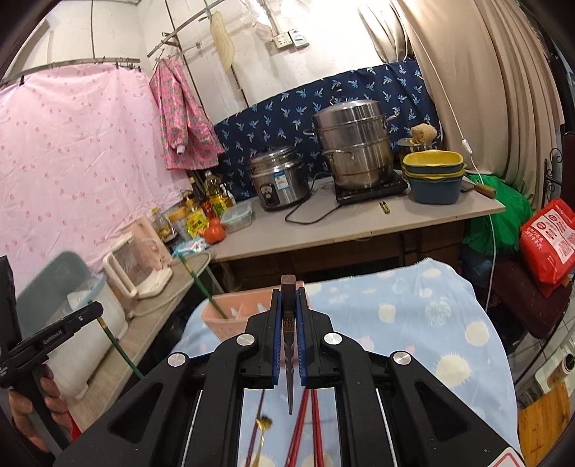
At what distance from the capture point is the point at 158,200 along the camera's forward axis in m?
1.03

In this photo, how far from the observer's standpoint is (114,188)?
0.75 meters

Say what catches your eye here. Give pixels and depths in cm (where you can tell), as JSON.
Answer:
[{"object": "pink holder", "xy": [234, 313], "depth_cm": 40.4}, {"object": "dark brown chopstick", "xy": [288, 284], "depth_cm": 11.0}, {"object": "gold-tipped utensil", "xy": [264, 424], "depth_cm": 26.8}, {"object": "red bag", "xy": [550, 240]}]

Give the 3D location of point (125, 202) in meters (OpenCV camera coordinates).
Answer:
(-0.746, -0.179, 0.810)

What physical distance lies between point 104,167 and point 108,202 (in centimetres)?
16.5

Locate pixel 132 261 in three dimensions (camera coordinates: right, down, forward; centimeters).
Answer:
(-60.1, 7.6, 70.3)

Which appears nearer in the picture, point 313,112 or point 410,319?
point 410,319

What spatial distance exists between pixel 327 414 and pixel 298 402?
5.4cm

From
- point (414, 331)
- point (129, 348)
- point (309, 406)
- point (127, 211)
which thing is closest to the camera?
point (309, 406)

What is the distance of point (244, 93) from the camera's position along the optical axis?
1069 mm

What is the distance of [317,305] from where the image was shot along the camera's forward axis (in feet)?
1.52

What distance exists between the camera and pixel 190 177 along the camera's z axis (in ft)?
3.52

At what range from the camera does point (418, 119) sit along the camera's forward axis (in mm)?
789

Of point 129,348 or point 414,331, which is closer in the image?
point 414,331

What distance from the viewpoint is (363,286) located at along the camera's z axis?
0.48m

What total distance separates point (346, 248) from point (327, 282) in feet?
0.92

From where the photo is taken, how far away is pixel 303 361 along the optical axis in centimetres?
7.0

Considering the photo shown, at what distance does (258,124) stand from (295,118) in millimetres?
200
